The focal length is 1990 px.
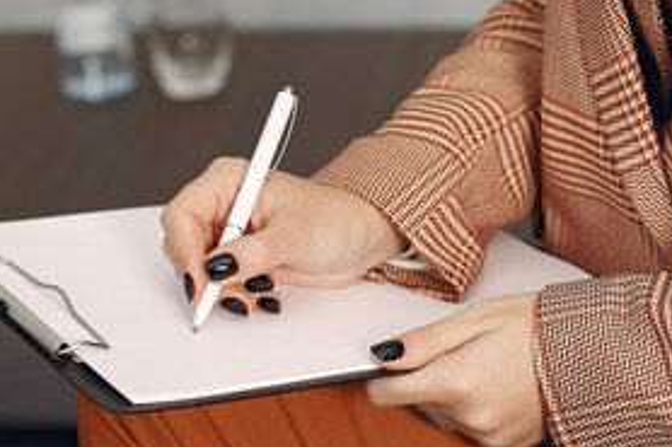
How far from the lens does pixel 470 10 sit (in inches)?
106

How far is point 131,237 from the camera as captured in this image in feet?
4.37

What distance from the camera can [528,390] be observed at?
114 cm

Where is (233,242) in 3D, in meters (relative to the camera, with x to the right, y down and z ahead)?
(-0.06, 0.01, 1.22)

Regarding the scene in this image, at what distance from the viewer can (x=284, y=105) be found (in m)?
1.25

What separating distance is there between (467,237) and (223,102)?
783 mm

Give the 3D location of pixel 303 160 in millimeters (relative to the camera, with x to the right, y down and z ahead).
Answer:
(-30, -58, 1850)

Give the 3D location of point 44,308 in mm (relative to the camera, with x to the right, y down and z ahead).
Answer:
(-173, 50, 1191)

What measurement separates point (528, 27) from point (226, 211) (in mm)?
293

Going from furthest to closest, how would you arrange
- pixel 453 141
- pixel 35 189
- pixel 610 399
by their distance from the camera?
pixel 35 189 > pixel 453 141 > pixel 610 399

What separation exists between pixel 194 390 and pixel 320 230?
0.21 metres

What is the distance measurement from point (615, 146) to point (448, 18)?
1475mm

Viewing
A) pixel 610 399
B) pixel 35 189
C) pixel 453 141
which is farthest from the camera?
pixel 35 189

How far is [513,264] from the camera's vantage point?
4.42ft

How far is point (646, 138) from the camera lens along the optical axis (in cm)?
122

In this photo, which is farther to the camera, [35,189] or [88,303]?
[35,189]

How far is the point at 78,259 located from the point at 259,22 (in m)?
1.47

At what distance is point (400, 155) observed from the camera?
1.34 meters

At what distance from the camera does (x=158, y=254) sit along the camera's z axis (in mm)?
1311

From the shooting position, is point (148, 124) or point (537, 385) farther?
point (148, 124)

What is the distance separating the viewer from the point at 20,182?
1870 millimetres

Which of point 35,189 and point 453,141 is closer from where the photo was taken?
point 453,141

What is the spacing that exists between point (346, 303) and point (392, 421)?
8 cm
